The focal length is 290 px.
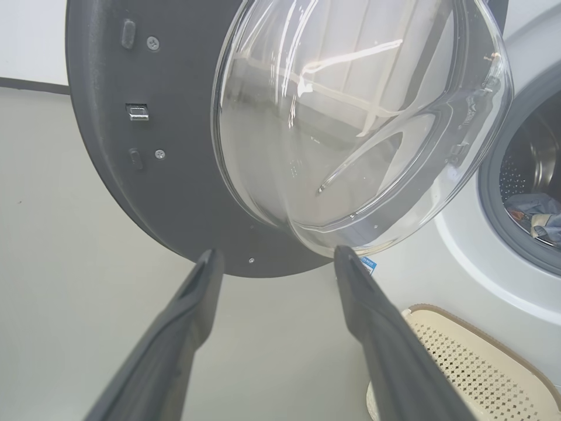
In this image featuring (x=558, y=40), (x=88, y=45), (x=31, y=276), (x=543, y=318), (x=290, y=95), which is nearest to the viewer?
(x=88, y=45)

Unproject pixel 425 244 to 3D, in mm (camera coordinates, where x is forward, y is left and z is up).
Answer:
(519, -272, -63)

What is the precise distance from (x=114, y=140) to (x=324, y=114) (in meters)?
0.15

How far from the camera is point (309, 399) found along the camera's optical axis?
1.599ft

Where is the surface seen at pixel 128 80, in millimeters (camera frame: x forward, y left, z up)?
(171, 92, 80)

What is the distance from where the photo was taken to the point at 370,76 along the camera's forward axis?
220mm

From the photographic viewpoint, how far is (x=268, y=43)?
183mm

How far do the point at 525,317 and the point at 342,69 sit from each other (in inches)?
20.65

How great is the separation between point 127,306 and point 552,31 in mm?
798

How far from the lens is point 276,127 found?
0.22 metres

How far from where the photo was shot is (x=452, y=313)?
53.1cm

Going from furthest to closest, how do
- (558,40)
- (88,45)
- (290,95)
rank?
(558,40), (290,95), (88,45)

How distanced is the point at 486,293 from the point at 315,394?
0.35m

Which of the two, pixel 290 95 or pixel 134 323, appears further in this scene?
pixel 134 323

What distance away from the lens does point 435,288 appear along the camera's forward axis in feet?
1.77

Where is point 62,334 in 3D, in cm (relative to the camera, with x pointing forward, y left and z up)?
(48.9, 37.5, -21.4)

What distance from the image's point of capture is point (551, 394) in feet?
1.42

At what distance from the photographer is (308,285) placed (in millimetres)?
697

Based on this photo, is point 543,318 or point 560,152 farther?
point 560,152

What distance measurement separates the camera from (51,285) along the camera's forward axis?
55.7 centimetres

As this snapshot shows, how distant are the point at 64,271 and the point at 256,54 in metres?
0.63

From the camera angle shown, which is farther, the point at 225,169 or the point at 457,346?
the point at 457,346
